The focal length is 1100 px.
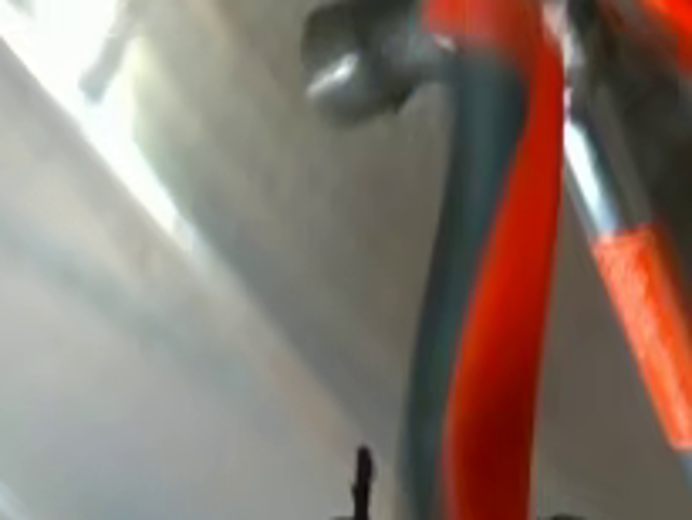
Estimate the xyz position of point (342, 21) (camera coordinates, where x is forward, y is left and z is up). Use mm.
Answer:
(153, 0, 33)

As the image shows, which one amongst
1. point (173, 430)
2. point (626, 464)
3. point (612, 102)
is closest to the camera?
point (612, 102)

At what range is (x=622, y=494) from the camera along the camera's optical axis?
0.596 feet

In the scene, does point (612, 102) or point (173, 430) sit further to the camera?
point (173, 430)

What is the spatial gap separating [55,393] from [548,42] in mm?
116

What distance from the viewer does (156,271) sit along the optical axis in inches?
7.38

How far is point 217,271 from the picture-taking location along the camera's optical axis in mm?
184

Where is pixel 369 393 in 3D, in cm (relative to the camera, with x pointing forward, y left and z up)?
(18.7, -0.5, -2.2)

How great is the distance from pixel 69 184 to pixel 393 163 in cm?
5.5

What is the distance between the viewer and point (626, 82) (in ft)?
0.482

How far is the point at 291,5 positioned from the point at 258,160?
0.085 ft

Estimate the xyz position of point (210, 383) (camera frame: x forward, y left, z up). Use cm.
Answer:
(19.5, 2.3, -2.1)

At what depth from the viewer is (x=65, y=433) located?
0.210 m

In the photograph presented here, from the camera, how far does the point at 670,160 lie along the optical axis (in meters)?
0.152

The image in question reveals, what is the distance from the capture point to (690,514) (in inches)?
7.08

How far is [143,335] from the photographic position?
194 mm

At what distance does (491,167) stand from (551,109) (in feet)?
0.044

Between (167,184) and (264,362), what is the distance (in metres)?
0.035

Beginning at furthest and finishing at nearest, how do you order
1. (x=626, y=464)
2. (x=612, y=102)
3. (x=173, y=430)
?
(x=173, y=430)
(x=626, y=464)
(x=612, y=102)

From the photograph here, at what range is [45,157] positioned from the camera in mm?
183
